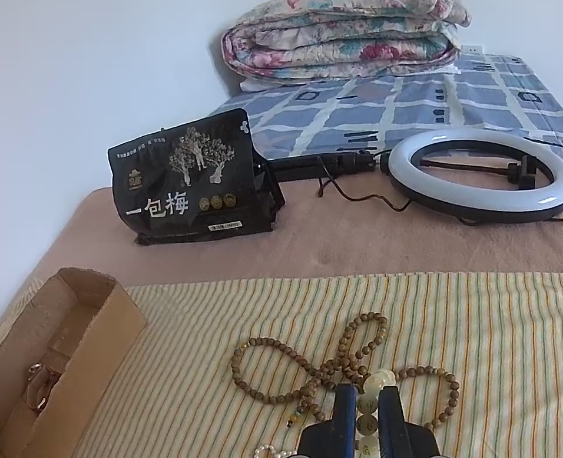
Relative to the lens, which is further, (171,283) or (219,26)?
(219,26)

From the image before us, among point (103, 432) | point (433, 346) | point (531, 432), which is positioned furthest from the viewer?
point (103, 432)

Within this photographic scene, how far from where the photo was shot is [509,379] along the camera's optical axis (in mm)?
207

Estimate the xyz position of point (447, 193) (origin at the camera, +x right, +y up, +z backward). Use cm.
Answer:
(17.4, 4.3, -35.8)

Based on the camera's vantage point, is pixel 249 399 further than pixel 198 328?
No

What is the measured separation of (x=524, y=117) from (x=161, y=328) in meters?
0.755

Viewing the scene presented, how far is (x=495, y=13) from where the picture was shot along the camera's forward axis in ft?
3.523

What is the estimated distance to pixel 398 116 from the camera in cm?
70.4

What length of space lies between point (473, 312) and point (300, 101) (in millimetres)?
797

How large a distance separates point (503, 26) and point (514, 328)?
4.645ft

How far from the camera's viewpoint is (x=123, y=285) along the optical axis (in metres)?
0.455

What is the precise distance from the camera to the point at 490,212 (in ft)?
1.091

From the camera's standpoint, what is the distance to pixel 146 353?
1.111 feet

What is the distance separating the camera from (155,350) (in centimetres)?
34.0

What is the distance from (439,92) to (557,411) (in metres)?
0.802

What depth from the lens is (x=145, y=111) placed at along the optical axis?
0.900 m

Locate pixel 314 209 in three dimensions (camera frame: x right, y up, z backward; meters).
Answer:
(0.041, 0.025, -0.463)

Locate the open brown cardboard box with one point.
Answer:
[57, 379]
